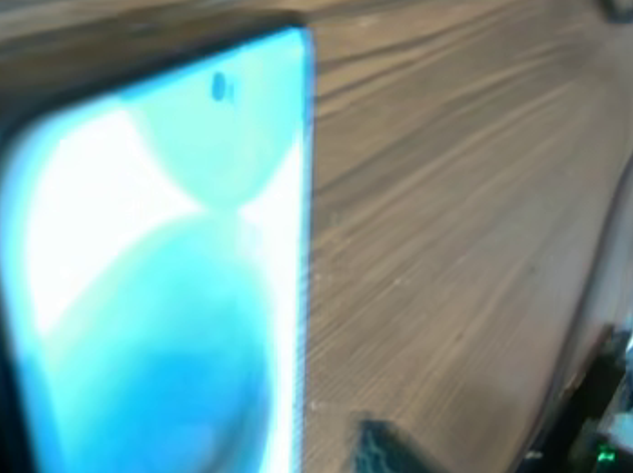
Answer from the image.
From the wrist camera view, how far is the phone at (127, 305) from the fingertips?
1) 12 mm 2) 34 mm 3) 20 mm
2) 34 mm
